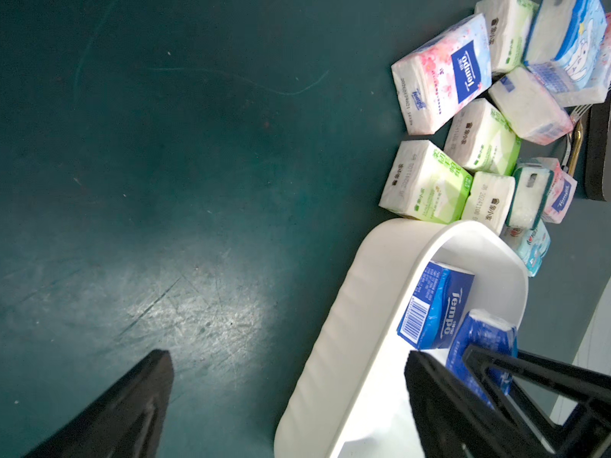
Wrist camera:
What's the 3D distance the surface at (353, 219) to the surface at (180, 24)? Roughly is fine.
6 inches
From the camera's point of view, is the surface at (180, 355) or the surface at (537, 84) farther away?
the surface at (537, 84)
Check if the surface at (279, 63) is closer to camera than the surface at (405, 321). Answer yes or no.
yes
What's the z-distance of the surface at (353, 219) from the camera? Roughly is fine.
8 inches
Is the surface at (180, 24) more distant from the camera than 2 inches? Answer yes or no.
yes
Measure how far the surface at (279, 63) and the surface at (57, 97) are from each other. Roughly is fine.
4 inches
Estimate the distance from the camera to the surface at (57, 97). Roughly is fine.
4 inches
